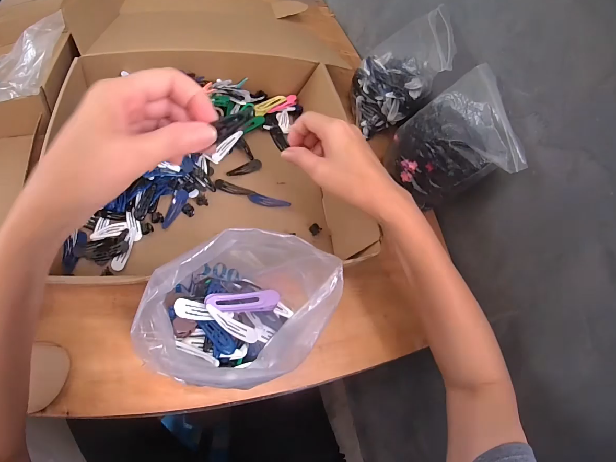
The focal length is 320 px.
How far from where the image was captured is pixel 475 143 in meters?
0.313

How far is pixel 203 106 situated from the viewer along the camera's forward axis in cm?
17.2

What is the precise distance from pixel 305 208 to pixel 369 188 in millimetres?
128

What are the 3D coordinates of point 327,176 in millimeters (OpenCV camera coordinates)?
(17, -46, 273)

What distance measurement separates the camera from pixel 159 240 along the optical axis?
11.94 inches

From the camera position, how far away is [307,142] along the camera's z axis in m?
0.328

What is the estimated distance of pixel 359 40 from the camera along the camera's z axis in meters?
0.584

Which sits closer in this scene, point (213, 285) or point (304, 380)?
point (213, 285)

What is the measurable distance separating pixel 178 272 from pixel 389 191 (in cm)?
17.7

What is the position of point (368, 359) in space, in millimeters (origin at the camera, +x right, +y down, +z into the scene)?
(69, 141, 333)

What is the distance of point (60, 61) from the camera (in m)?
0.258

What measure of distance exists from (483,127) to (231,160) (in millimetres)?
297

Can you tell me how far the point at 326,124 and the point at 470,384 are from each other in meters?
0.280

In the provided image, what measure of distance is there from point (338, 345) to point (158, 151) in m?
0.265

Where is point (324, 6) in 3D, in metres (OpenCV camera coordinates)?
(0.054, -0.548, 0.649)

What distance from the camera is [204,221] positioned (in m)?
0.328

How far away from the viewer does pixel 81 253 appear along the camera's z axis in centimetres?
26.6

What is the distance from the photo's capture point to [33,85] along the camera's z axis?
25.1 cm

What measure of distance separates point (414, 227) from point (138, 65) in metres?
0.373
